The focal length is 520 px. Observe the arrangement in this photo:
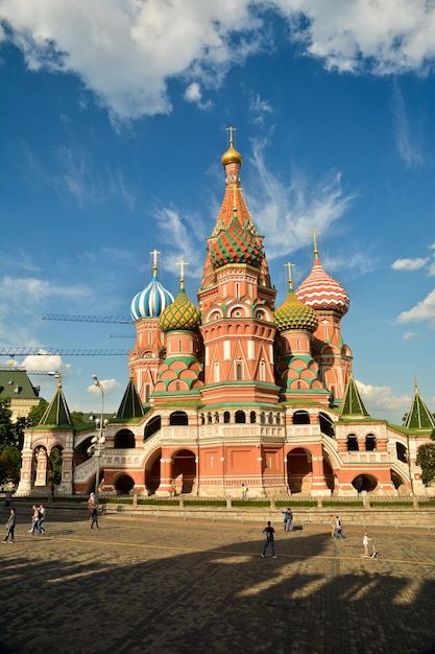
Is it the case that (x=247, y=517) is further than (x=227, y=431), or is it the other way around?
(x=227, y=431)

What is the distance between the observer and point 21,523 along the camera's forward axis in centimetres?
2711

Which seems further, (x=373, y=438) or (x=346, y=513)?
(x=373, y=438)

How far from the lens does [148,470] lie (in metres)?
42.9

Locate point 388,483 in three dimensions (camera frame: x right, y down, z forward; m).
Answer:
(12.82, 11.68, 38.88)

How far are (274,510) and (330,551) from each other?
433 inches

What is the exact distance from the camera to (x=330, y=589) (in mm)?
13000

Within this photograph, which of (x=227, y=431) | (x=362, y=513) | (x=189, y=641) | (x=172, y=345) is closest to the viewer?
(x=189, y=641)

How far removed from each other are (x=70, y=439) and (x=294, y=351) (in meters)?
20.6

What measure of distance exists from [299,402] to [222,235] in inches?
601

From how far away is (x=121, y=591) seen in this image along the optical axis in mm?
12609

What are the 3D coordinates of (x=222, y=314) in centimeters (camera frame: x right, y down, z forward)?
(42, -96, 4131)

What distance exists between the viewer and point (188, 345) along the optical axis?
46906 millimetres

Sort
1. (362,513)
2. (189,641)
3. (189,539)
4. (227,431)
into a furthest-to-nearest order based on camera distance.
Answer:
(227,431) → (362,513) → (189,539) → (189,641)

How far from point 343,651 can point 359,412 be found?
34081mm

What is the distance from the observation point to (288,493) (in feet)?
127

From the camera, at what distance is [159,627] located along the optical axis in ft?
32.7

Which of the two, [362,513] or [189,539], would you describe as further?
[362,513]

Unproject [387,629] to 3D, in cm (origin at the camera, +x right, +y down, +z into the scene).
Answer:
(326, 580, 996)

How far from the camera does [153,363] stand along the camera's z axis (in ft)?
181

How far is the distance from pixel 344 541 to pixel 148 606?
39.6 feet

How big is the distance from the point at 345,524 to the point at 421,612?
16.8m

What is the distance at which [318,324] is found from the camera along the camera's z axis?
52875 millimetres
